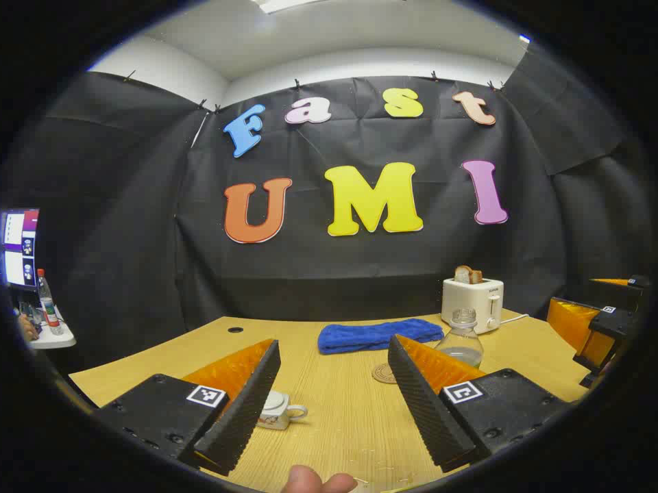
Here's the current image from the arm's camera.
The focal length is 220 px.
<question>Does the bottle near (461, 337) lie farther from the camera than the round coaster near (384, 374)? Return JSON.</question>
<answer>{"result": false}</answer>
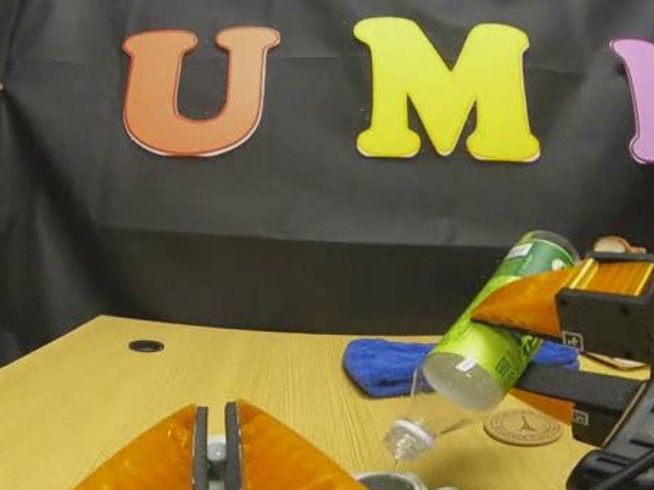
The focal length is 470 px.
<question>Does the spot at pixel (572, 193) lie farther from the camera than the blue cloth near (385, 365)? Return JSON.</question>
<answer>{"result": true}</answer>
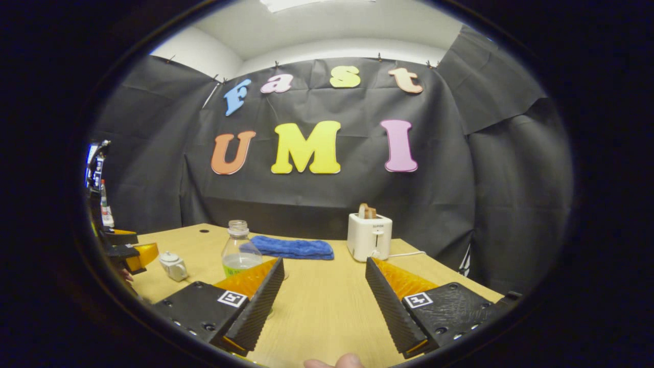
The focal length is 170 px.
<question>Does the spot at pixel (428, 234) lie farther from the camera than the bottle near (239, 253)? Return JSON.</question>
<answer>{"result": true}</answer>
